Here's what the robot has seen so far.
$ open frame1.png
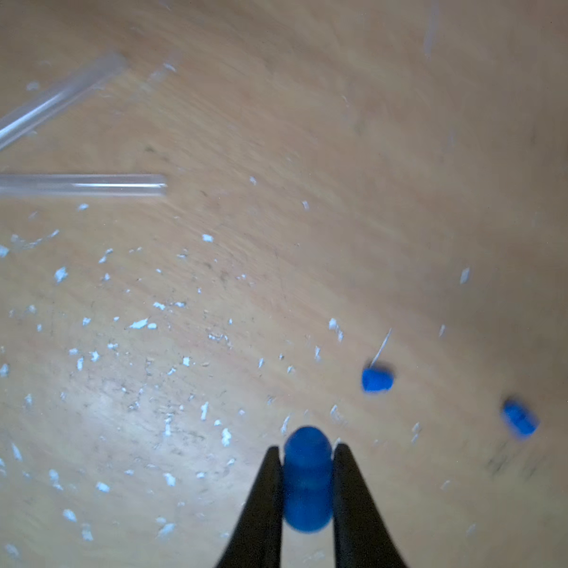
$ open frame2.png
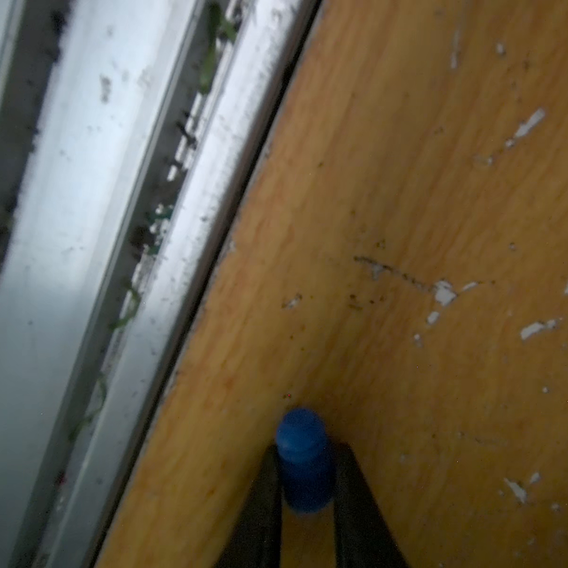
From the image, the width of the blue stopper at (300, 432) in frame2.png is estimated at 15mm.
